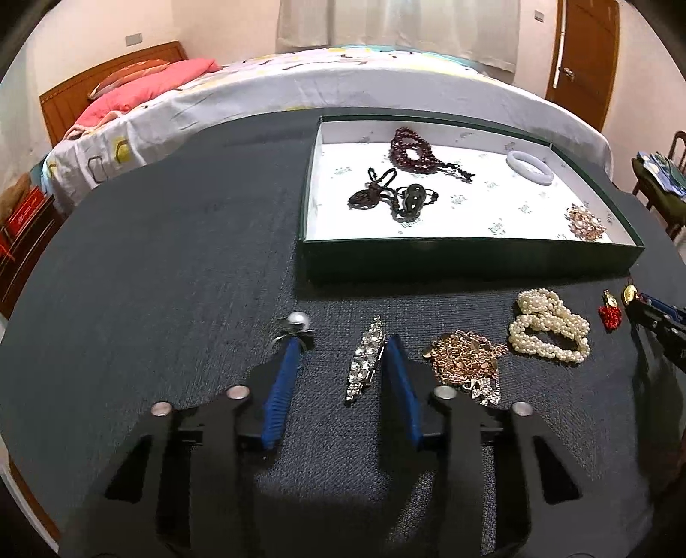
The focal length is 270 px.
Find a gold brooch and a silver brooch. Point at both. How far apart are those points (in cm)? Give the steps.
Gold brooch: at (463, 357), depth ≈ 11.8 cm
Silver brooch: at (365, 363), depth ≈ 11.8 cm
Offset across the image ≈ 4.9 cm
Depth offset = 11.8 − 11.8 = 0.0 cm
Straight-line distance = √(offset across the image² + depth offset²) = √(4.9² + 0.0²) = 4.9 cm
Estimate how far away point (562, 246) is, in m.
0.13
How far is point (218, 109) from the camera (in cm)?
45.7
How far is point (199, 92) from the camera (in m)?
0.44
